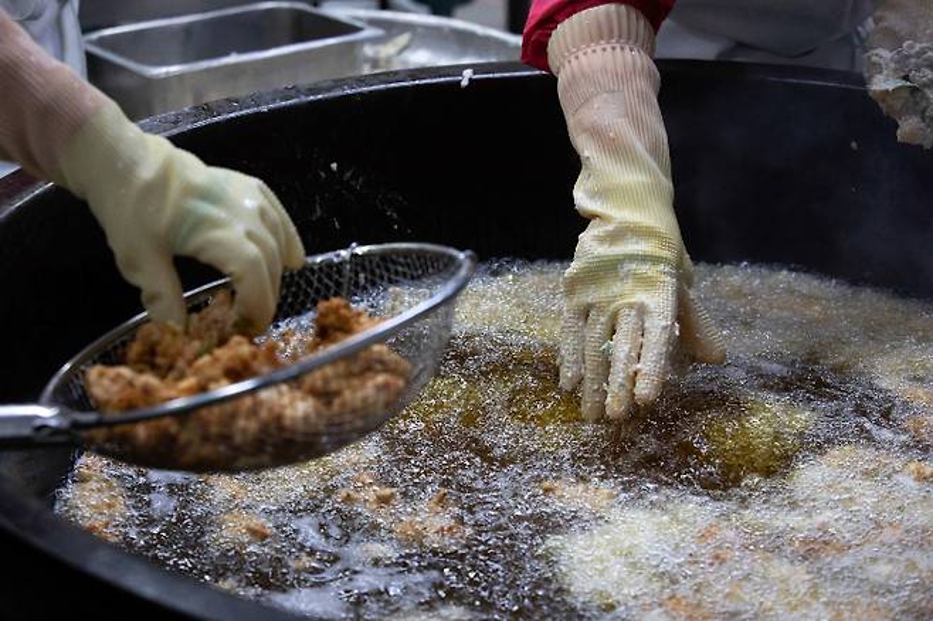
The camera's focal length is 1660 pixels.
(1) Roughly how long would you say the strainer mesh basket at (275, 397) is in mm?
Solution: 271 millimeters
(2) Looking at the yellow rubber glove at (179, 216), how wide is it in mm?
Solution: 98 millimeters
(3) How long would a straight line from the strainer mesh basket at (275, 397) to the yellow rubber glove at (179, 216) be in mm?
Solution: 183 millimeters
